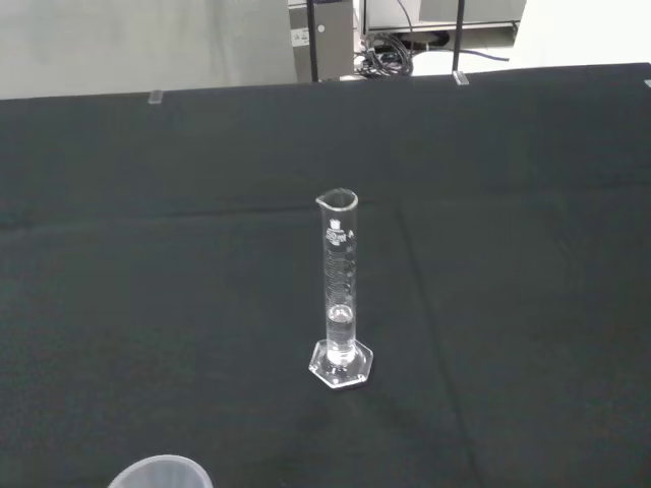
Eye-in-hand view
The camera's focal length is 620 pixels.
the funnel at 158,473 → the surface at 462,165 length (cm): 59.6
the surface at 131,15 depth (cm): 188.5
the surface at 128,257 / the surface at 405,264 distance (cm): 31.7
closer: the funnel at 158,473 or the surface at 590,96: funnel at 158,473
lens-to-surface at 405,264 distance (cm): 69.7
